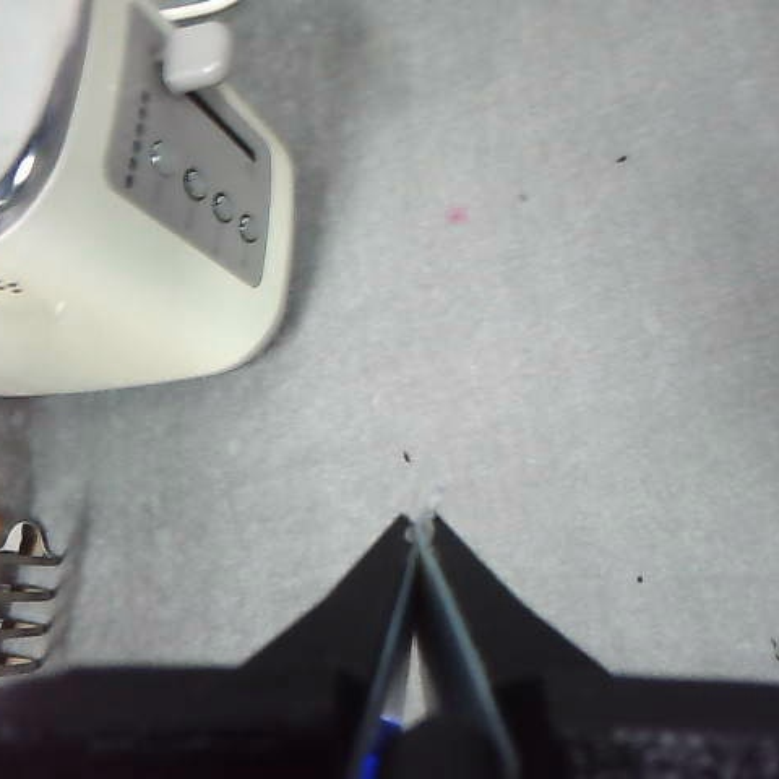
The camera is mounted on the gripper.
### the 3d offset from hand to the toaster seen at 96,193 in hand frame
Answer in a sentence.
Head 12.3 centimetres left, 4.1 centimetres up and 16.4 centimetres forward.

